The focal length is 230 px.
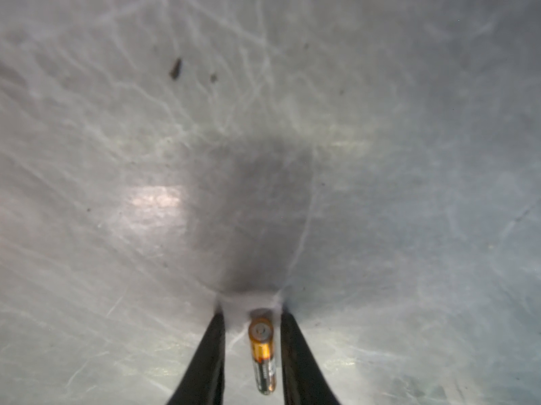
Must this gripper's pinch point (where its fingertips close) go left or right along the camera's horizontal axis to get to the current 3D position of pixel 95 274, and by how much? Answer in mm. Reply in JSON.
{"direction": "left", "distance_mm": 56}

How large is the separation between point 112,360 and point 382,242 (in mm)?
130

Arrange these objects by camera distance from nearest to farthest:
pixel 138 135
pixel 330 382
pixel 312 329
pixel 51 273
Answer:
pixel 138 135 → pixel 51 273 → pixel 312 329 → pixel 330 382

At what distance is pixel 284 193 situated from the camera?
69 mm

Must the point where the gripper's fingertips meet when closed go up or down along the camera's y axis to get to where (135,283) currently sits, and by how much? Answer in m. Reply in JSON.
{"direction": "up", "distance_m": 0.020}

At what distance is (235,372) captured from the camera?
11.9cm

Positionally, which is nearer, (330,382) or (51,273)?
(51,273)

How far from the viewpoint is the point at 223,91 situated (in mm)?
53

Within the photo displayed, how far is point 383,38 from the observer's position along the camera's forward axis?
0.168 feet

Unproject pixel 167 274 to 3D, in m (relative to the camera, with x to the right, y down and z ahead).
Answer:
(-0.038, 0.024, 0.081)

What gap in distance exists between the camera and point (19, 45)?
45 millimetres

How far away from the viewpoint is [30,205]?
0.208 feet

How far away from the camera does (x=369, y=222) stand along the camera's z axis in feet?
0.252

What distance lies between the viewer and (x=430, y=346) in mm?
118

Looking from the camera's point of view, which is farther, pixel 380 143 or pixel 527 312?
pixel 527 312

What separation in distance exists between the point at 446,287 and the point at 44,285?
0.506ft

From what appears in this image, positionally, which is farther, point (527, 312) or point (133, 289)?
point (527, 312)

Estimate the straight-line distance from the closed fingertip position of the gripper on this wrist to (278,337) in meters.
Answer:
0.017

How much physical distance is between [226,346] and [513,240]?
0.105 metres

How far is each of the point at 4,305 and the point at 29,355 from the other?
3.4 centimetres

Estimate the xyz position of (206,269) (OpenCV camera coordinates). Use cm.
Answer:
(-2.3, 2.3, 8.1)

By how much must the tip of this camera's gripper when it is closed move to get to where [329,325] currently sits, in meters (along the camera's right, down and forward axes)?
(0.033, 0.003, 0.009)

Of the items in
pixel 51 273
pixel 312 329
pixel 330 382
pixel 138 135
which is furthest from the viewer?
pixel 330 382

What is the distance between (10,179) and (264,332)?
0.098 metres

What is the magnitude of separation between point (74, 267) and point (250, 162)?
72 mm

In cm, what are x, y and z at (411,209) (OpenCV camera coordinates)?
(4.5, 0.2, 7.5)

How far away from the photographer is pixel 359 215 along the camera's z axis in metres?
0.075
